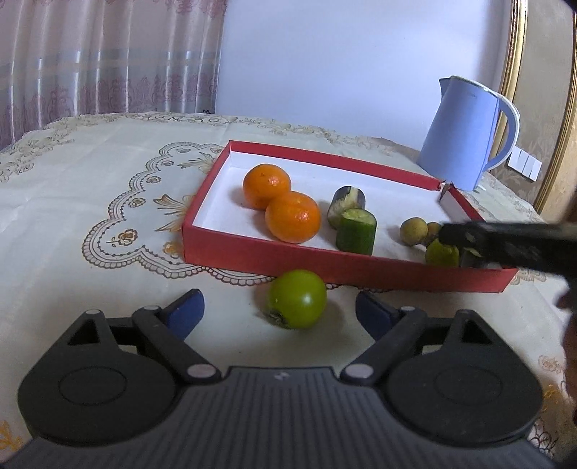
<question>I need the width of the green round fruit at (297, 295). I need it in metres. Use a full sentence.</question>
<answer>To fit around the green round fruit at (297, 295), the fingers should spread 0.034 metres.</answer>
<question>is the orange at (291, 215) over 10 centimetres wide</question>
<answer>No</answer>
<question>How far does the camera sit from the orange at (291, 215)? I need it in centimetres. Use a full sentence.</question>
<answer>The orange at (291, 215) is at a depth of 20.6 centimetres.</answer>
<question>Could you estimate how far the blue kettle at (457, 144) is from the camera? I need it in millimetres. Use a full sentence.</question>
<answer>Relative to the camera, the blue kettle at (457, 144) sits at a depth of 443 millimetres.</answer>
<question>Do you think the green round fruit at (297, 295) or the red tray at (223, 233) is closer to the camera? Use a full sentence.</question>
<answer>Depth-wise, of the green round fruit at (297, 295) and the red tray at (223, 233), the nearer is the green round fruit.</answer>
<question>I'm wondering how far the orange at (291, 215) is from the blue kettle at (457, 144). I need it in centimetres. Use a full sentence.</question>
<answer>The blue kettle at (457, 144) and the orange at (291, 215) sit about 45.4 centimetres from each other.</answer>
